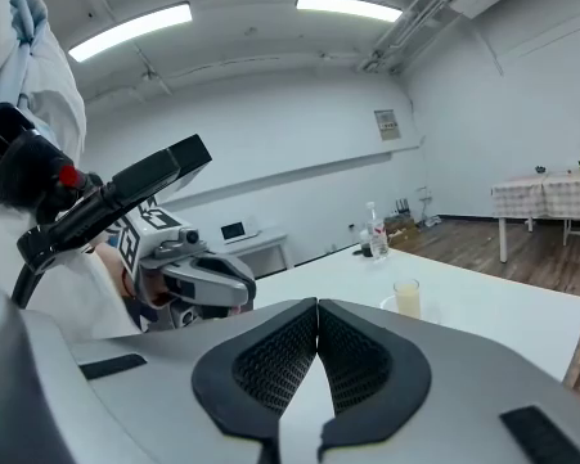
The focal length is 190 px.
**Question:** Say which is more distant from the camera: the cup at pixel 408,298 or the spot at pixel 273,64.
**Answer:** the spot at pixel 273,64

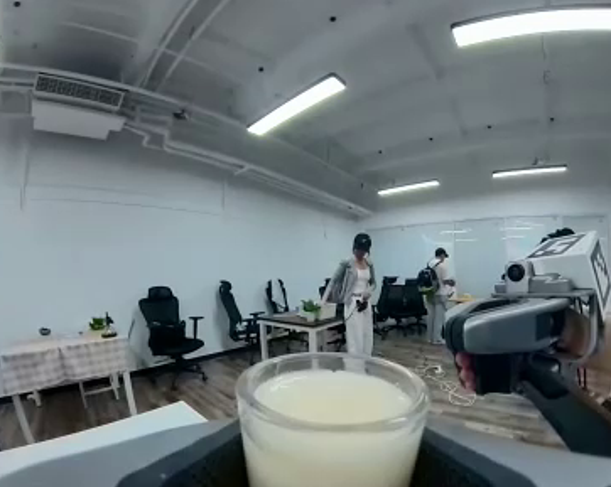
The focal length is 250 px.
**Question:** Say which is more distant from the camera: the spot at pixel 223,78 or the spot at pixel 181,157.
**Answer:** the spot at pixel 181,157

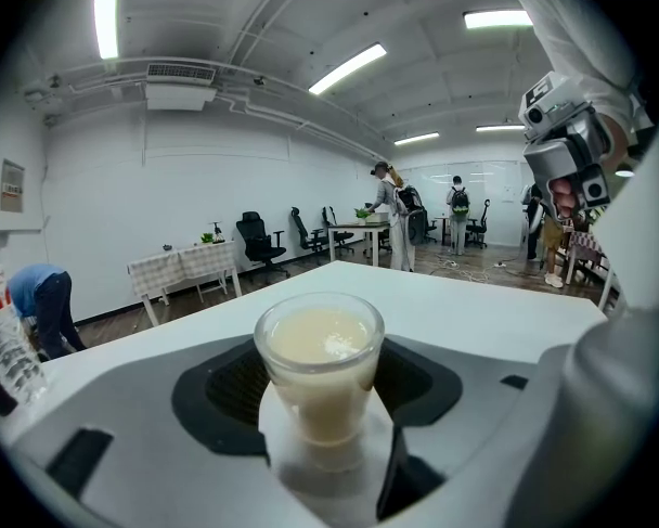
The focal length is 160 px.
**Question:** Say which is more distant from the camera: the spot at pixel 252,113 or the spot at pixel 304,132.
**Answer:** the spot at pixel 304,132

